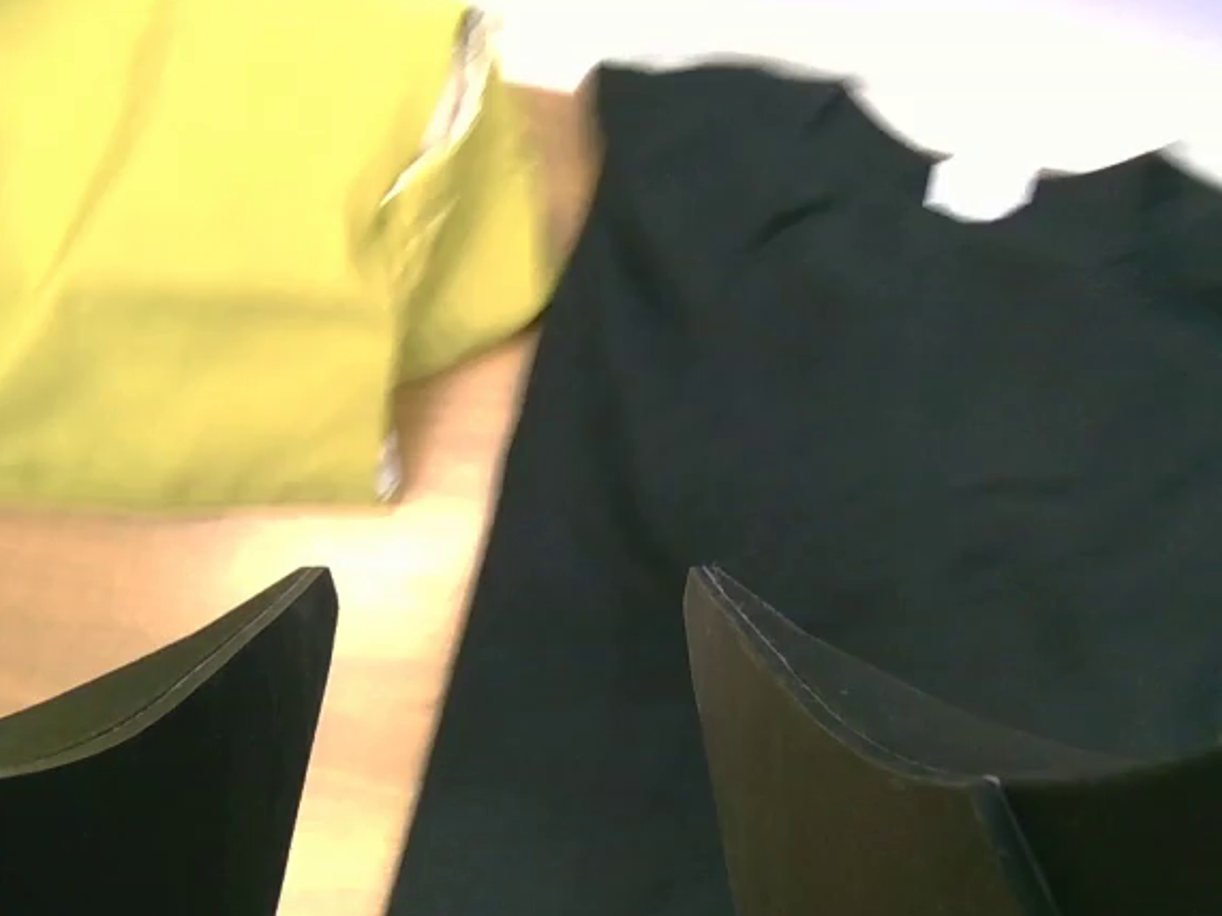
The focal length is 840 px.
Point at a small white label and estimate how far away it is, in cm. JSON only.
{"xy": [972, 189], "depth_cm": 30.0}
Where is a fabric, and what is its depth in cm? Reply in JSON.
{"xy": [155, 279], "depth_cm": 24.6}
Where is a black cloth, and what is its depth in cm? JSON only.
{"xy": [934, 429], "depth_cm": 29.0}
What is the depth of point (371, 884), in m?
0.28
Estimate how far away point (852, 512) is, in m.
0.29
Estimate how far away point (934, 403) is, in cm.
29.1
